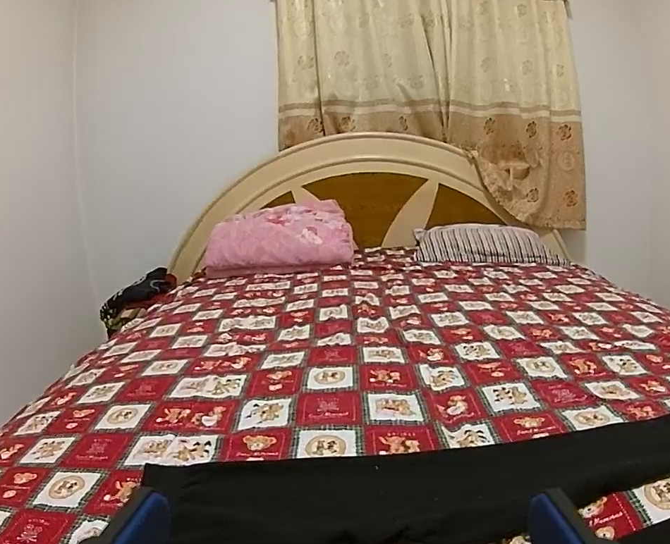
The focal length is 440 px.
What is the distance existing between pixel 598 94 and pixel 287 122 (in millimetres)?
1599

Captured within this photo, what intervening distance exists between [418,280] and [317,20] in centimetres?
138.8

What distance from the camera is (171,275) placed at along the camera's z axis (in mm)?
2063

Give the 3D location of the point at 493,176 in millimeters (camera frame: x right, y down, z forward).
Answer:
(731, -477, 1914)

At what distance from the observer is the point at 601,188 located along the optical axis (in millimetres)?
1927

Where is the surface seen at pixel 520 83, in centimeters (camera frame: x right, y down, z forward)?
(87.8, -97.6, 185.1)

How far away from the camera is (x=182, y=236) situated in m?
2.076

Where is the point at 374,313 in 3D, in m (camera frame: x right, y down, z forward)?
(0.098, 0.103, 1.056)

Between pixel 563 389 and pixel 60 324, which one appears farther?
pixel 60 324

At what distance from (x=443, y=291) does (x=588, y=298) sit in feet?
1.436

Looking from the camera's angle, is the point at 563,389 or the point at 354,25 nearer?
the point at 563,389

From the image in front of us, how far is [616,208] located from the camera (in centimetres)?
193.8

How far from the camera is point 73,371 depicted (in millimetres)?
892

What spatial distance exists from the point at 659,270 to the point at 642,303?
1.188 meters

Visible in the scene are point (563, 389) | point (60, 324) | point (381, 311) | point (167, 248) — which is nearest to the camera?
point (563, 389)

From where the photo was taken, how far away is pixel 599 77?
1.821 m

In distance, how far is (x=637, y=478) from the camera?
0.321 metres

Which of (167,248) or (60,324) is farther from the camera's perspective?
(167,248)

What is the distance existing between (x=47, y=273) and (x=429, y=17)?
2.167 m

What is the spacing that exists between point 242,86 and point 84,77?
939 millimetres

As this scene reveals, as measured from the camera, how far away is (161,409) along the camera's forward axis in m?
0.635

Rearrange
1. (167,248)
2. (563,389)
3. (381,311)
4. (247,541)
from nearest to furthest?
(247,541)
(563,389)
(381,311)
(167,248)

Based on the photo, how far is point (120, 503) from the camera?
1.330ft
